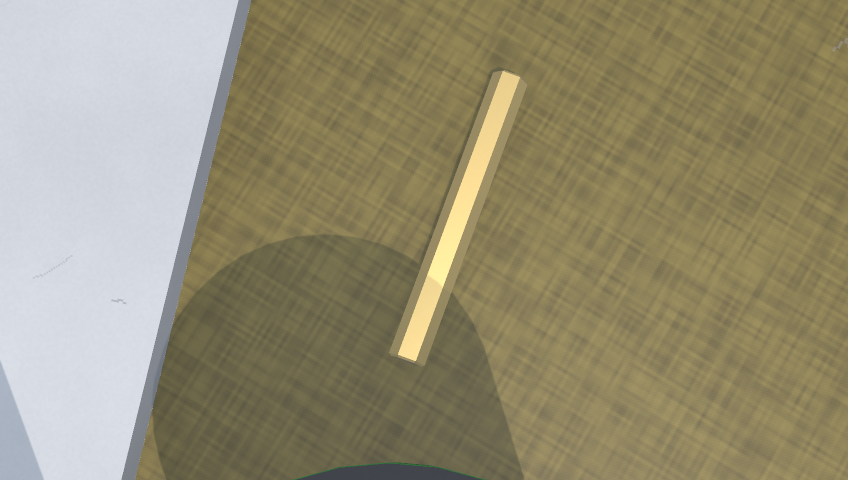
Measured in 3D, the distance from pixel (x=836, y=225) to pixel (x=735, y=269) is 0.024 metres.
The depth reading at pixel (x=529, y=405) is 0.275 metres.
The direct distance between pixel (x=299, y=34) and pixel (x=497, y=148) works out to 0.050 metres.
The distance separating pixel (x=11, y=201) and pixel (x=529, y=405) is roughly 0.112 metres.
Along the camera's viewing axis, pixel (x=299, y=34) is 0.287 metres out.
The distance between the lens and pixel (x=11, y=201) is 0.267 metres.
